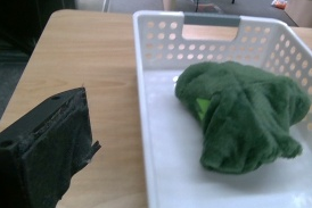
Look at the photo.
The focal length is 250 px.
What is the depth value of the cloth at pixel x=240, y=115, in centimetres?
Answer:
22.8
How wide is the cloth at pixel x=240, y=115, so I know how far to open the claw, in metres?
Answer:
0.121
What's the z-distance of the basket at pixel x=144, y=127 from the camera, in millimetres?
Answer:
179
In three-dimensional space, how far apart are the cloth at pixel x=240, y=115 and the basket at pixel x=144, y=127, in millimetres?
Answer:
95
